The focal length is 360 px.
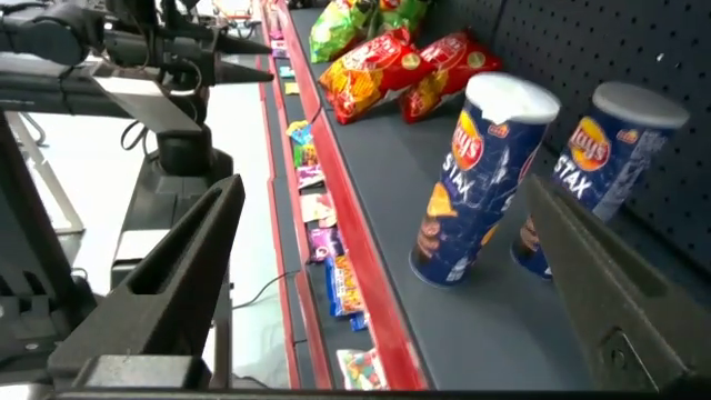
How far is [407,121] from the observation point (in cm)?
66.1

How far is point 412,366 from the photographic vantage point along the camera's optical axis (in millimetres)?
318

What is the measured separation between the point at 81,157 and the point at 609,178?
2.347m

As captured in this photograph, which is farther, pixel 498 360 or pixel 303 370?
pixel 303 370

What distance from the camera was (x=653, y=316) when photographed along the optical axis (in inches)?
2.82

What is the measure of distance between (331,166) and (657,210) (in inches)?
16.33

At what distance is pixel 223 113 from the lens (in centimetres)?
234.1

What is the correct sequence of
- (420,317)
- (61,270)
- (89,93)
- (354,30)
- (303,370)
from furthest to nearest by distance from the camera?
1. (303,370)
2. (354,30)
3. (89,93)
4. (420,317)
5. (61,270)

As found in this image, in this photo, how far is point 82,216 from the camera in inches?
63.58

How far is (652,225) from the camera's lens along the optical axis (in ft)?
1.389

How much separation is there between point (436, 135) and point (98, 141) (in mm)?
2134

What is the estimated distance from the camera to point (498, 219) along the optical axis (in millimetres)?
316

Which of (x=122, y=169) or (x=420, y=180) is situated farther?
(x=122, y=169)

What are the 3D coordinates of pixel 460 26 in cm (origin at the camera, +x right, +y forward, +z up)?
(22.2, 75.9, 36.6)

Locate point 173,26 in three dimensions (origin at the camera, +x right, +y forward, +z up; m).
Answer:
(-0.237, 0.471, 0.228)

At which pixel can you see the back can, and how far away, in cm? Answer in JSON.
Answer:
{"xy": [611, 156], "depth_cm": 30.9}

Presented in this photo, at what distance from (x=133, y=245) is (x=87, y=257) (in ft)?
4.166

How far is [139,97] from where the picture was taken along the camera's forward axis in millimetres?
488
